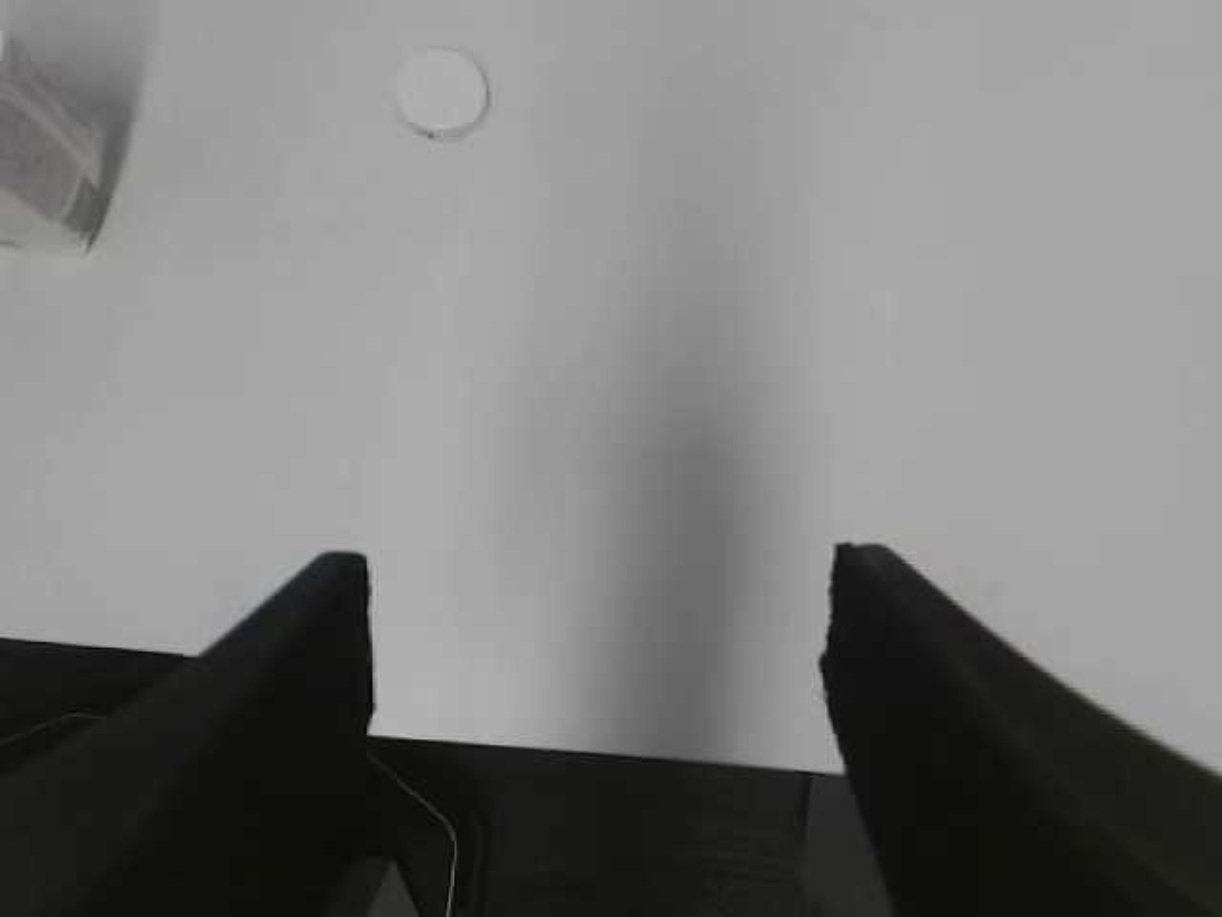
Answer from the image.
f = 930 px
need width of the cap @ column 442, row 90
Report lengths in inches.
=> 1.6 in.
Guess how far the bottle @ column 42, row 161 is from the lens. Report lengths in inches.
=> 13.2 in.
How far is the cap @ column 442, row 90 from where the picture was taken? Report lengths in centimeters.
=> 40.6 cm.
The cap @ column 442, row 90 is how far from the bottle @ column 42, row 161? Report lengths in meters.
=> 0.155 m.
